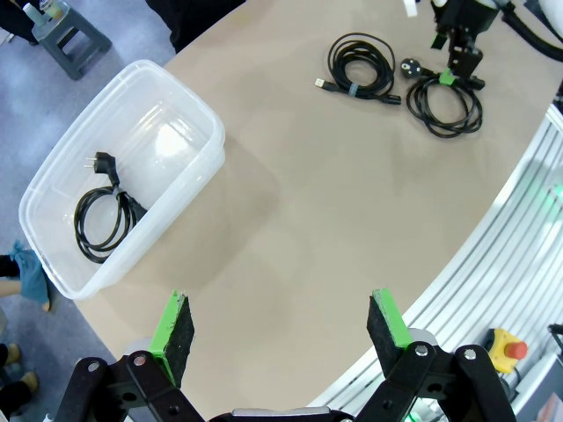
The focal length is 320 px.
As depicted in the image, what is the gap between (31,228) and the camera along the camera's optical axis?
1.286ft

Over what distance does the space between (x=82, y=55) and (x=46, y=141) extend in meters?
0.56

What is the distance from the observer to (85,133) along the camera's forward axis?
0.42m

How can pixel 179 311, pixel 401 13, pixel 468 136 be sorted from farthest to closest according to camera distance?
pixel 401 13, pixel 468 136, pixel 179 311

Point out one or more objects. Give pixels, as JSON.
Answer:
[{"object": "tub cable", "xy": [101, 221]}]

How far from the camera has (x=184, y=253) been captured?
18.85 inches

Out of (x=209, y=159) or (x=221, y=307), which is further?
(x=221, y=307)

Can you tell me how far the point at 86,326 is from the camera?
1.37 m

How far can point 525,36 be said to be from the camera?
28.0 cm

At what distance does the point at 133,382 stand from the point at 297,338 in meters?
0.39

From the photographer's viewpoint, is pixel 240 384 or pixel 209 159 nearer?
pixel 209 159

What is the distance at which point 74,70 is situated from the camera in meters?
1.50

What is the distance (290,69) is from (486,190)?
0.39 metres

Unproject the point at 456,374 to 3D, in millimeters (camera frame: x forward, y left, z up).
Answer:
(86, -58, -52)

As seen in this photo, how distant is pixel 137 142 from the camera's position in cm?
49.6

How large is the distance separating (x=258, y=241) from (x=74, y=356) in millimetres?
1561

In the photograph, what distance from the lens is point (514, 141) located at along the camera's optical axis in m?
0.46

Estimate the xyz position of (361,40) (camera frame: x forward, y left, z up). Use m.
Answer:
(0.511, -0.149, 0.325)
